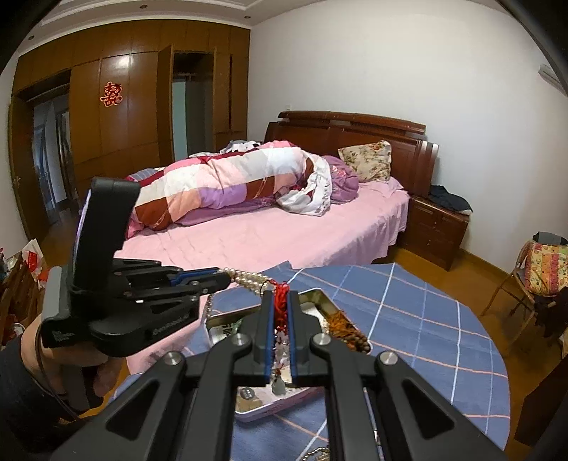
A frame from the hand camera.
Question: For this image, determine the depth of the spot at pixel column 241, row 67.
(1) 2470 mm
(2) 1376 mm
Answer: (1)

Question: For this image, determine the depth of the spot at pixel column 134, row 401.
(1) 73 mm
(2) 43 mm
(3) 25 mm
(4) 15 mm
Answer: (2)

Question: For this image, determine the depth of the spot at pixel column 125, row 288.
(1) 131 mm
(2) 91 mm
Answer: (1)

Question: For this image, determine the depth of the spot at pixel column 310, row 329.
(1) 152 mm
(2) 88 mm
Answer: (2)

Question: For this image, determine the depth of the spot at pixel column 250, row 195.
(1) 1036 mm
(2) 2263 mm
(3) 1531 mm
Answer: (1)

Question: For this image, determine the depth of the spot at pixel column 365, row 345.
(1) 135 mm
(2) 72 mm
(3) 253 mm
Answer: (3)

